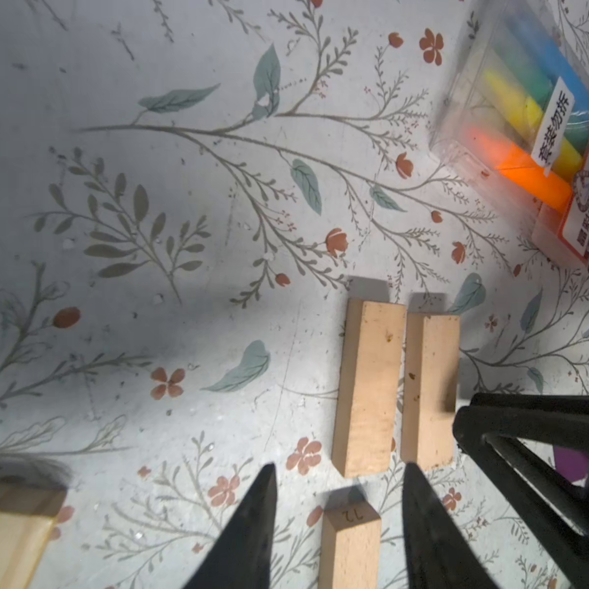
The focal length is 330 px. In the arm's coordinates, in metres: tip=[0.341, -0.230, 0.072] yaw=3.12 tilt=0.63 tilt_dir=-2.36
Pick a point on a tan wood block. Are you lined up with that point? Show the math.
Tan wood block: at (375, 322)
Spot straight below the gripper: (275, 414)
Error right in the image: about 0.041 m
Error up in the image: about 0.037 m
Image right, in the arm's axes = (cos(yaw), sin(yaw)) = (cos(3.12), sin(3.12)) = (-1.000, 0.022)
Image up, in the arm's axes = (-sin(yaw), cos(yaw)) = (-0.022, -1.000)
Move = error right * image right + error up * image up = 0.041 * (-1.000, 0.022) + 0.037 * (-0.022, -1.000) = (-0.042, -0.036) m
Target = tip + move = (0.341, -0.230) + (-0.042, -0.036) = (0.299, -0.266) m
Distance to move = sqrt((-0.042)^2 + (-0.036)^2) = 0.055 m
Lined up (within 0.02 m)? 0.055 >= 0.02, so no
